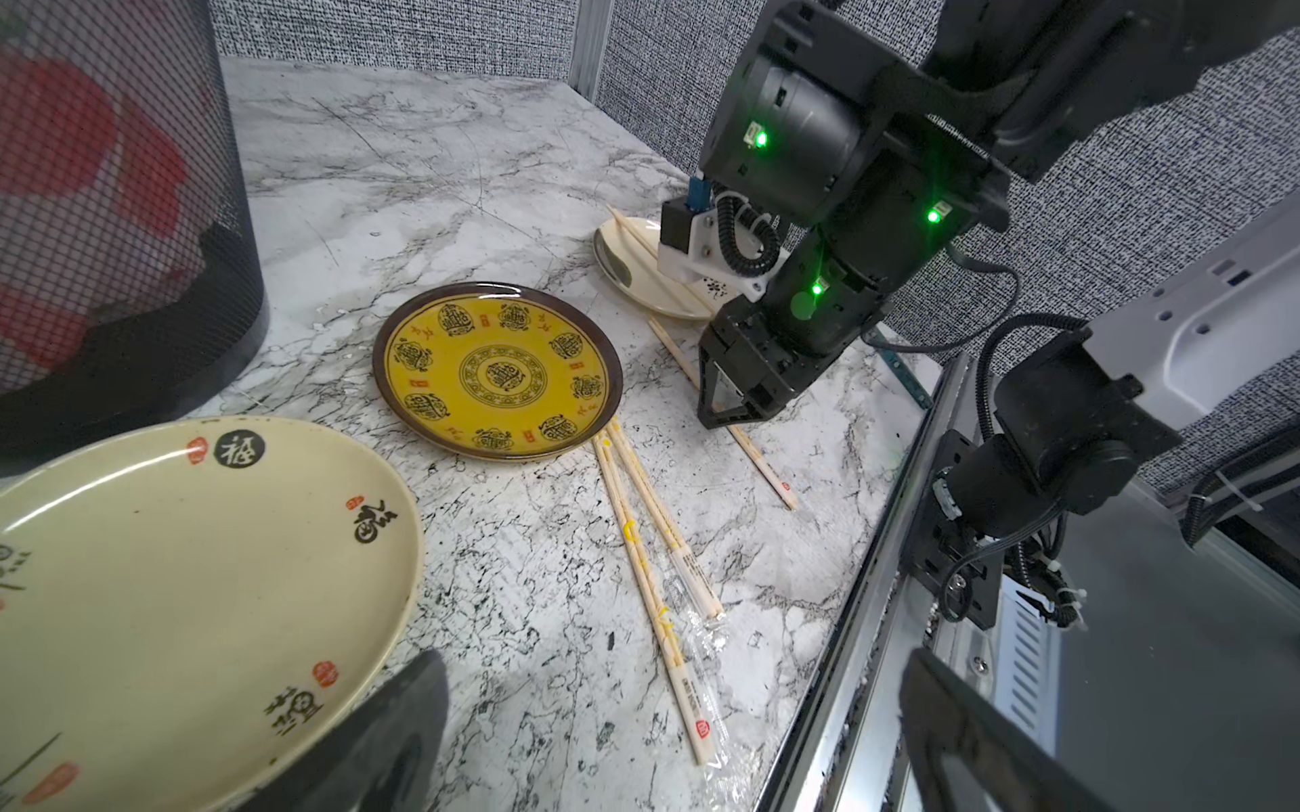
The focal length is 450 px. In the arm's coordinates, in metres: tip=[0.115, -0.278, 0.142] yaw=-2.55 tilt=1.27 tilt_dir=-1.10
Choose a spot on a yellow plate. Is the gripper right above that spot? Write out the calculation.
Yellow plate: at (498, 373)
Spot straight below the gripper: (548, 775)
Gap right in the picture ~ -0.068 m
Gap up in the picture ~ 0.194 m
Picture right, in the arm's axes = (cos(yaw), sin(yaw)) = (cos(-2.55), sin(-2.55)) = (-0.830, -0.558)
Picture up, in the arm's axes = (-sin(yaw), cos(yaw)) = (0.558, -0.830)
Move = gap right * picture right + gap up * picture up = -0.068 * (-0.830, -0.558) + 0.194 * (0.558, -0.830) = (0.165, -0.123) m
New position = tip + move = (0.115, -0.278) + (0.165, -0.123) = (0.280, -0.401) m
Length of the move = sqrt(0.165**2 + (-0.123)**2) = 0.206 m
Lined up (within 0.02 m)? 0.206 >= 0.02, so no
